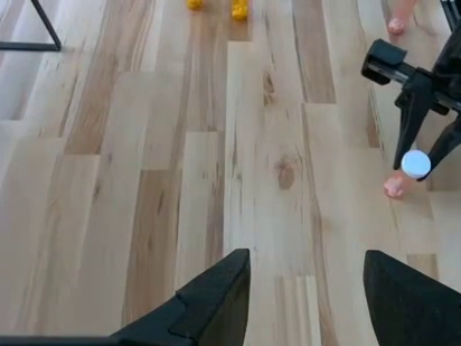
To grasp the white cap, the jaws have to slide right.
The along-axis distance from the fingertips to the white cap works out to 23.5 cm.
